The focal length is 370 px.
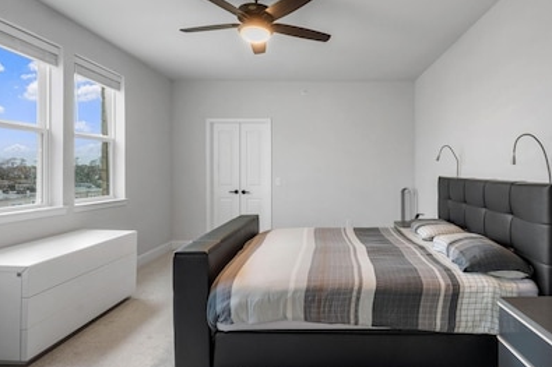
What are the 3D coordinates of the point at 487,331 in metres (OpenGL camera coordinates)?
(1.18, -0.83, -1.97)

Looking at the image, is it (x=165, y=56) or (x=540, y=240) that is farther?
(x=165, y=56)

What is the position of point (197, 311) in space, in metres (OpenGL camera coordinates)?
(-0.42, -0.72, -2.19)

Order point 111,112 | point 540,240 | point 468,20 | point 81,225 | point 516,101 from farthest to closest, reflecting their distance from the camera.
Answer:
1. point 111,112
2. point 81,225
3. point 468,20
4. point 516,101
5. point 540,240

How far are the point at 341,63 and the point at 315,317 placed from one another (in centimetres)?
337

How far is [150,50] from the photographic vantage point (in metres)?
4.36

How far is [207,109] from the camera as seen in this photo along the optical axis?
18.6ft

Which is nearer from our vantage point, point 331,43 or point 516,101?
point 516,101

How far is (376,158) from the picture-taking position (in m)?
5.42

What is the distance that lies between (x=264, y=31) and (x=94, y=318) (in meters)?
2.59

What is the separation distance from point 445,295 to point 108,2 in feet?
10.8

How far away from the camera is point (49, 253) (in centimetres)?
275

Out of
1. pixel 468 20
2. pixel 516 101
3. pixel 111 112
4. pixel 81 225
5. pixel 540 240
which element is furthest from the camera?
pixel 111 112

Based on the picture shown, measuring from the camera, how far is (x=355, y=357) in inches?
83.6

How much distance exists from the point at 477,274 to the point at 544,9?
171cm

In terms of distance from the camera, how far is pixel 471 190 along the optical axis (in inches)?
114

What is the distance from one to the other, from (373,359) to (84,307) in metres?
2.13

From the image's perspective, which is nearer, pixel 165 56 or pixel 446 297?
pixel 446 297

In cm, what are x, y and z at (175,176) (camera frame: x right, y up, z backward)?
(-145, 11, -580)

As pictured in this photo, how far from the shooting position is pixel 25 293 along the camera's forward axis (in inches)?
95.8

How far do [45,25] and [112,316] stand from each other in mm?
2450

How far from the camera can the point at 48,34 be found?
3319mm

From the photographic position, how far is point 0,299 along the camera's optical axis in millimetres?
2445
